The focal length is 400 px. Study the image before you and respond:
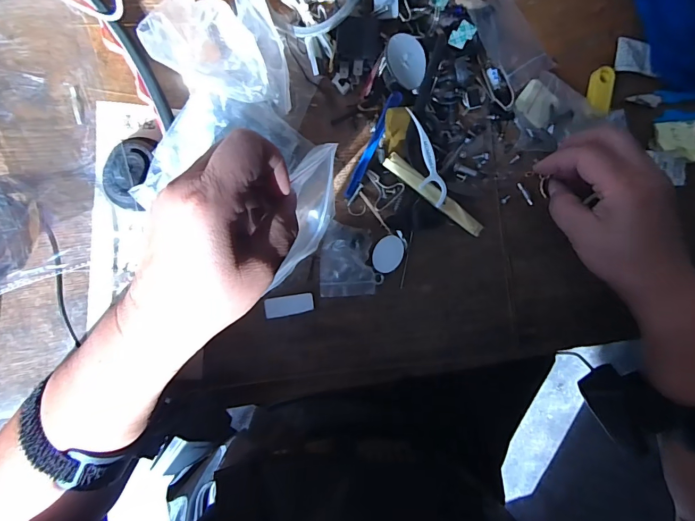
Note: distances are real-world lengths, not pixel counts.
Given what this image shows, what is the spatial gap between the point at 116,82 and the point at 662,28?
1.376 feet

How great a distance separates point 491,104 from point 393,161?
96 mm

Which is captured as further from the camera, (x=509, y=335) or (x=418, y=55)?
(x=509, y=335)

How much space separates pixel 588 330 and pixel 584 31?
24.2 cm

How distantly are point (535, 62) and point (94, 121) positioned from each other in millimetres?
332

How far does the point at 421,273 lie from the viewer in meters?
0.311

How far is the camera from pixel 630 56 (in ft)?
1.055

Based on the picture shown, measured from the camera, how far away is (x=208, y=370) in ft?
0.955

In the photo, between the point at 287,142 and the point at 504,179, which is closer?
the point at 287,142

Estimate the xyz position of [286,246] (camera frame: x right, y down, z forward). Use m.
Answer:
(-0.033, -0.007, 0.211)

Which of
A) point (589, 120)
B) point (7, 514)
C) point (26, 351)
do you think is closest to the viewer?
point (7, 514)

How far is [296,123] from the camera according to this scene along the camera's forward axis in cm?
29.7

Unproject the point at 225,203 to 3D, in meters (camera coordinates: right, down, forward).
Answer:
(-0.056, -0.026, 0.180)

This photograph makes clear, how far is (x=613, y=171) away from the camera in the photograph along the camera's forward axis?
0.810ft

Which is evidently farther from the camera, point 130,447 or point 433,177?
point 433,177

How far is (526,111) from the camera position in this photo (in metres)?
0.312

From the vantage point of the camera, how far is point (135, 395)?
21.2cm

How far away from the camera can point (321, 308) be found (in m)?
0.298

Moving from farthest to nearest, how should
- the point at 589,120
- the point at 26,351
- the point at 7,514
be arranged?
the point at 589,120 > the point at 26,351 > the point at 7,514

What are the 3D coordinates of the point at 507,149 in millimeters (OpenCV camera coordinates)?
(127, -89, 317)

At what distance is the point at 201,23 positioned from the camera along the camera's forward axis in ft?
0.866

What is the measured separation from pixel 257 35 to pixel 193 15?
42mm

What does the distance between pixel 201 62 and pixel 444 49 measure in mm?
177
